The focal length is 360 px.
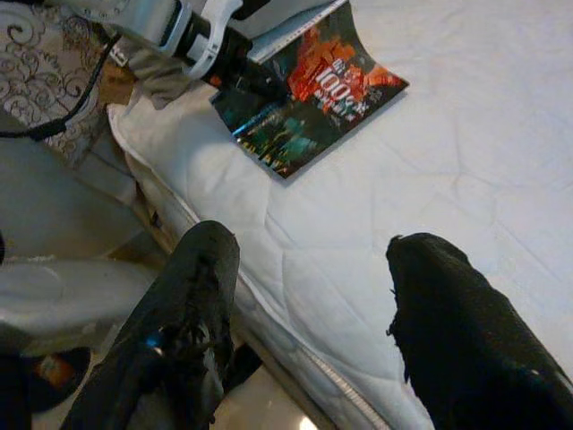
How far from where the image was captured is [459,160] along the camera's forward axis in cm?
36.7

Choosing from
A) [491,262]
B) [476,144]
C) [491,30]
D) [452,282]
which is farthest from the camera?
[491,30]

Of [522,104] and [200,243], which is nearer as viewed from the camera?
[200,243]

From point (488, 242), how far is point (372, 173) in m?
0.123

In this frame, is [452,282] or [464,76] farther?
[464,76]

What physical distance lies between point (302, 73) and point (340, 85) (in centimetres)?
5.0

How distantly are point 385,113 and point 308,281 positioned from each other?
21.4 cm

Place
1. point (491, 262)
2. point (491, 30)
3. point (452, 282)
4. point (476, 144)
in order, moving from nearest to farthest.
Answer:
point (452, 282)
point (491, 262)
point (476, 144)
point (491, 30)

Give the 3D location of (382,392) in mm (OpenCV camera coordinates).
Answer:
(83, 155, 306)

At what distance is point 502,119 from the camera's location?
39.3cm

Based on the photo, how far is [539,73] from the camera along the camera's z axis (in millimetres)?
427

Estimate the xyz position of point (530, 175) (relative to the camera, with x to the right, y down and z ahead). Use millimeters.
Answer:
(238, -34, 349)

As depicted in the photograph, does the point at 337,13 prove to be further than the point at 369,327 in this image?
Yes

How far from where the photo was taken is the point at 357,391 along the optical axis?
334 mm

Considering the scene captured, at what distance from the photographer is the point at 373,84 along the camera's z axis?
428mm

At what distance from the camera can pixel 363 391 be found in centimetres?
32.5

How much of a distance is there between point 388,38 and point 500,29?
0.492 ft

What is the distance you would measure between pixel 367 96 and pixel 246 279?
0.828 ft

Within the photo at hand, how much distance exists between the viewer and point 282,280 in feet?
1.176

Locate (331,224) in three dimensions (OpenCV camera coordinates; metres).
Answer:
(0.044, 0.013, 0.348)

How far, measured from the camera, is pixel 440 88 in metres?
0.429

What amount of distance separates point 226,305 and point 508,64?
50.3 cm

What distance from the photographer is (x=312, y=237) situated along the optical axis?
34.8 centimetres
